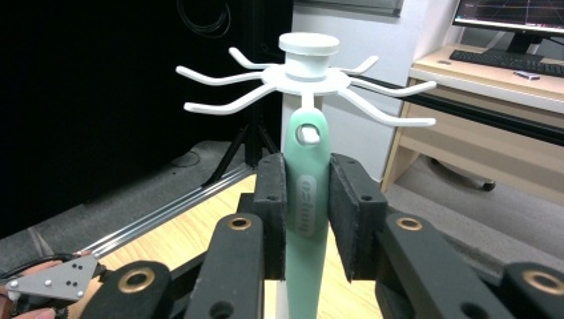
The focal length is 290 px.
The estimated depth of the mint green utensil near column 306, row 219 from the camera is 0.11 meters.
Checking the spot at column 482, row 37 against the monitor near column 512, row 17, the one with less depth is the monitor near column 512, row 17.
From where the picture was taken, the spot at column 83, row 226 is about 1.33 meters away.
